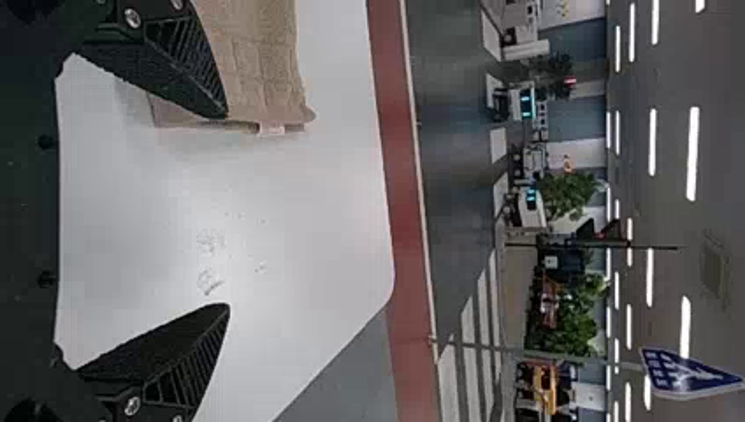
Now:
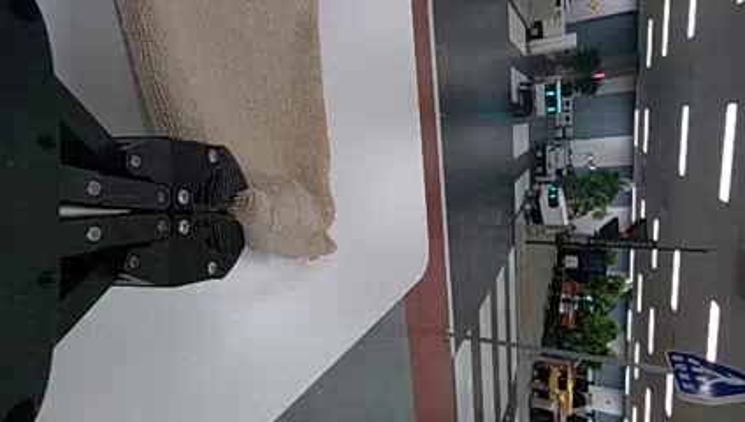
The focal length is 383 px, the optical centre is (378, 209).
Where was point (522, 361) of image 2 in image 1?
[506, 363]
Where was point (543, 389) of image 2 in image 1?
[528, 389]
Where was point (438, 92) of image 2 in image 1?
[414, 100]
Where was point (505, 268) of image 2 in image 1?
[486, 271]
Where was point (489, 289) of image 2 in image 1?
[470, 293]
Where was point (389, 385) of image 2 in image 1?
[372, 396]
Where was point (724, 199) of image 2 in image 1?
[691, 198]
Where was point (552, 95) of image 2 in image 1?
[527, 101]
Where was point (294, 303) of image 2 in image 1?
[245, 345]
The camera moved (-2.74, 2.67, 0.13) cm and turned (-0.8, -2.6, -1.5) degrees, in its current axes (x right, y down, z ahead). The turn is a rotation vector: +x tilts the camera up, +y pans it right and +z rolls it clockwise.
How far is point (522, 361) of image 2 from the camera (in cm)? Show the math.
Same point in image 1: (506, 363)
Lens distortion: small
Corrected for the turn = (506, 363) rotated by (0.8, 2.6, 1.5) degrees = (521, 363)
Disparity in y = 363 − 361 = 2 px, too small to triangulate
Depth ≈ 686.6 cm
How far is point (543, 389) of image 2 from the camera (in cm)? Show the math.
Same point in image 1: (528, 389)
Lens distortion: small
Corrected for the turn = (528, 389) rotated by (0.8, 2.6, 1.5) degrees = (543, 390)
Disparity in y = 390 − 389 = 1 px, too small to triangulate
Depth ≈ 691.4 cm
